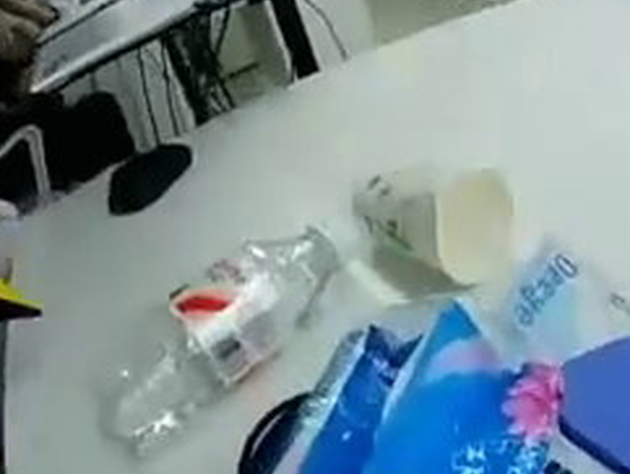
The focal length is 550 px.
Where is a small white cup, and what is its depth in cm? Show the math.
Pixel: (441, 220)
Edges: (433, 170), (433, 266)
Size in the image = 266 − 170 = 96 px
Physical size ≈ 5.1 cm
Distance = focal length × physical size ÷ size in the image = 550 × 5.1 ÷ 96 = 29.2 cm
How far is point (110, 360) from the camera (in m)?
0.361
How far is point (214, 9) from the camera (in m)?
0.518
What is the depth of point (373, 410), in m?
0.236
